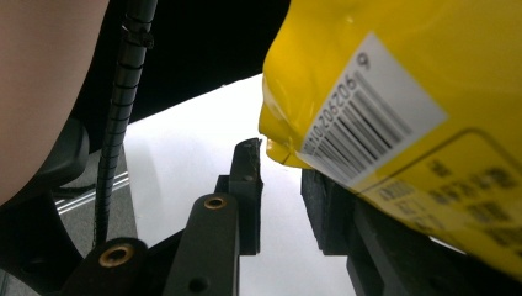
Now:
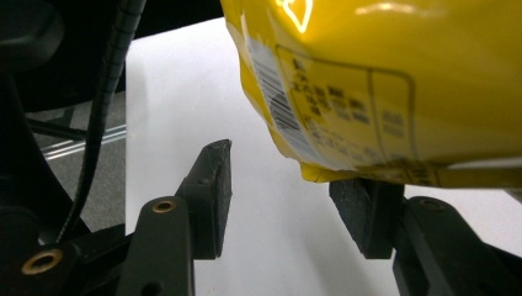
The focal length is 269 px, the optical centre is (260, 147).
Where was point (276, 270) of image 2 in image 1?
out of view
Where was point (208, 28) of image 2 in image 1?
[196, 105]
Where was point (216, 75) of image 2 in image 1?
[208, 150]
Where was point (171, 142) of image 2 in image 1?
[181, 214]
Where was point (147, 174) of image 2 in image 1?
hidden
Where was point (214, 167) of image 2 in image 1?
on the gripper
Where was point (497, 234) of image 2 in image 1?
hidden
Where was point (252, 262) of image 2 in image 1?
out of view
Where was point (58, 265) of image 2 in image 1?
on the gripper
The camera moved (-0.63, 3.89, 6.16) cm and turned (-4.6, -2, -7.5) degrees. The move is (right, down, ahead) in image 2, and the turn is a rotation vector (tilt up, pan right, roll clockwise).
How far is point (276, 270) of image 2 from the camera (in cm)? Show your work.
In image 1: out of view, so can't triangulate
Depth ≈ 14.6 cm
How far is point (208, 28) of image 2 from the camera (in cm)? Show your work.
In image 1: (196, 105)
Lens distortion: small
With the camera's turn undone = (196, 105) rotated by (4.6, 2, 7.5) degrees = (212, 75)
Shift in y = 75 − 28 = 47 px
Pixels from centre = 75 − 147 = -72 px
Depth = (focal length × move down − pixels from centre × move ahead) ÷ shift = (269 × 3.89 − (-72) × 6.16) ÷ 47 = (1046.41 − (-443.52)) ÷ 47 = 1489.93 ÷ 47 = 31.7 cm
